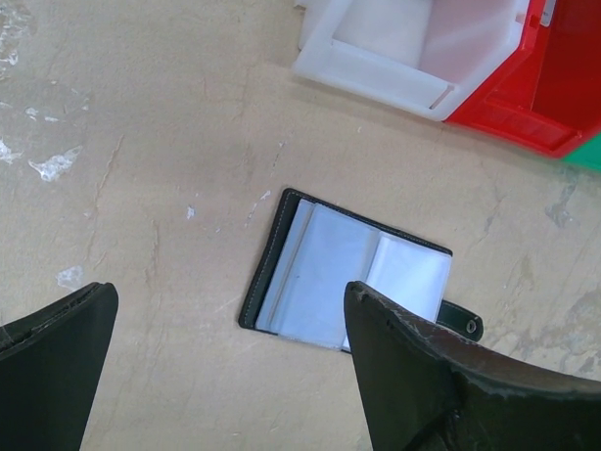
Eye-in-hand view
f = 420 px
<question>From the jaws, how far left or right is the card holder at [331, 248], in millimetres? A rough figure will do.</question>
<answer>right 66 millimeters</answer>
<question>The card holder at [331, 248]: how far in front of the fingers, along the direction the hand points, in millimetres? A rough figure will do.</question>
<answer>about 109 millimeters</answer>
